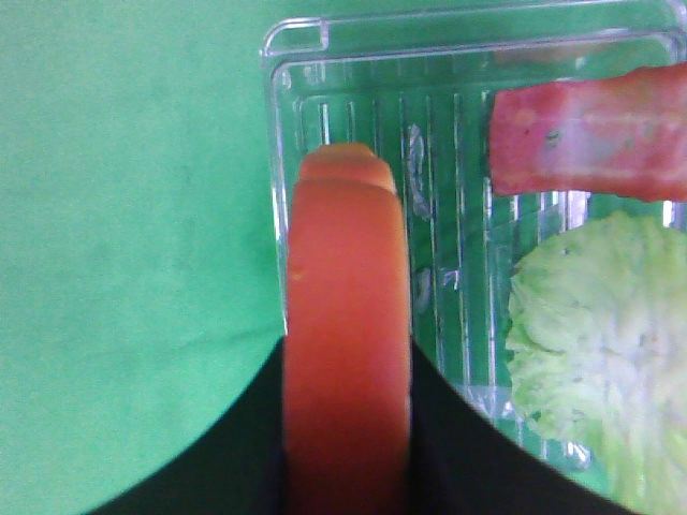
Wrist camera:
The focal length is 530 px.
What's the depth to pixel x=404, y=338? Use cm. 7.9 cm
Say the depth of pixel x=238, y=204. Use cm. 22.2 cm
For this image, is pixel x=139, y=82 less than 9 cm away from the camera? no
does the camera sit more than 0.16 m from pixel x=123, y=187 yes
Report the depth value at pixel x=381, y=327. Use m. 0.077 m
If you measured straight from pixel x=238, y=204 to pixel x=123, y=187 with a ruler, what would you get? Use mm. 48 mm
